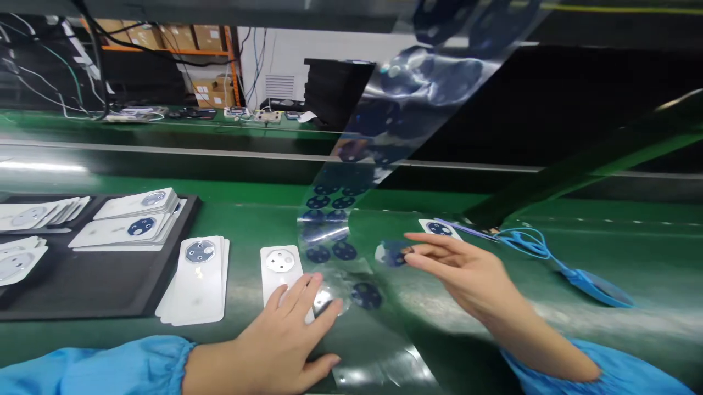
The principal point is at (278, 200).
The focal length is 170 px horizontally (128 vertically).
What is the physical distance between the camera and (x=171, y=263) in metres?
0.31

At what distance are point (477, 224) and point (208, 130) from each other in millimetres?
1049

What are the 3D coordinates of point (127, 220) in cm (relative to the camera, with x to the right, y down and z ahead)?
(-31.7, 5.6, 36.6)

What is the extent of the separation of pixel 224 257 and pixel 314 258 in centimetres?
17.4

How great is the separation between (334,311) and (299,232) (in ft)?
0.58

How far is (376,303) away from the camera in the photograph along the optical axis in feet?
0.96

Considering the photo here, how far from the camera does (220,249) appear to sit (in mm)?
340

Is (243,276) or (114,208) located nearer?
(243,276)

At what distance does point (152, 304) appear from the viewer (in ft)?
0.87

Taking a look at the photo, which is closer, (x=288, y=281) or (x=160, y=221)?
(x=288, y=281)

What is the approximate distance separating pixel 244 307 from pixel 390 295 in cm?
25.1

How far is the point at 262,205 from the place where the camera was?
1.485ft

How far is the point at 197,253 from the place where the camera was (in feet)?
1.09

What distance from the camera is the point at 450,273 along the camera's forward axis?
0.20 metres

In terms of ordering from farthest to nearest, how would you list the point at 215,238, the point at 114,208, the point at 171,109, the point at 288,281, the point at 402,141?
1. the point at 171,109
2. the point at 114,208
3. the point at 215,238
4. the point at 288,281
5. the point at 402,141

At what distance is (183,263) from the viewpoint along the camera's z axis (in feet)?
1.05

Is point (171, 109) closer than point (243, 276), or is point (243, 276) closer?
point (243, 276)

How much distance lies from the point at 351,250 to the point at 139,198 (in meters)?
0.49

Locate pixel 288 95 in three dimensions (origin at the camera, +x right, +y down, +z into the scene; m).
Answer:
(0.128, -1.714, 2.146)

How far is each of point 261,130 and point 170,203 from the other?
0.70 meters

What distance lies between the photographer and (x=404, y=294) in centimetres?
30.5

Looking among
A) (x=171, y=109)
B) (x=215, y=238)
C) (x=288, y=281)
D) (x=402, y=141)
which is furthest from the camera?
(x=171, y=109)

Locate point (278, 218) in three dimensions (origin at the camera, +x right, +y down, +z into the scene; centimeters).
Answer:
(-0.1, 5.7, 41.9)
